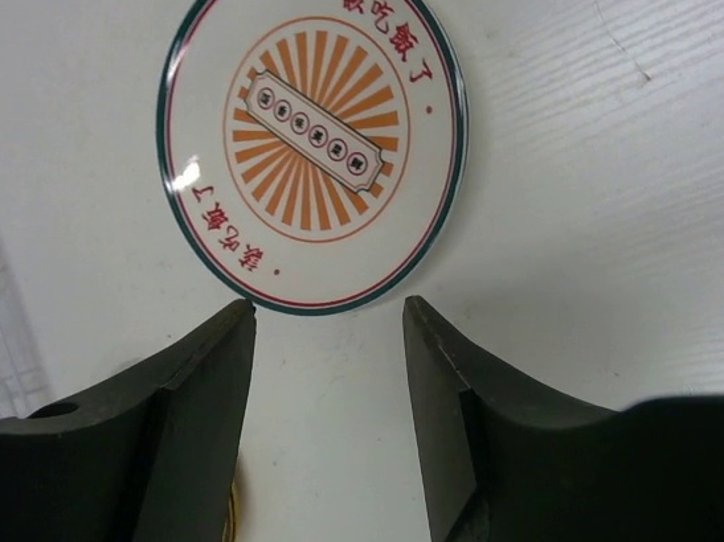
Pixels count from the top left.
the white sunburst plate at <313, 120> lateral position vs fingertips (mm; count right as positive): -11
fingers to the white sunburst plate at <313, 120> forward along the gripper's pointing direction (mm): 132
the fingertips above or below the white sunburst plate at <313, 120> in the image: below
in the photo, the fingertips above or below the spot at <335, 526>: above
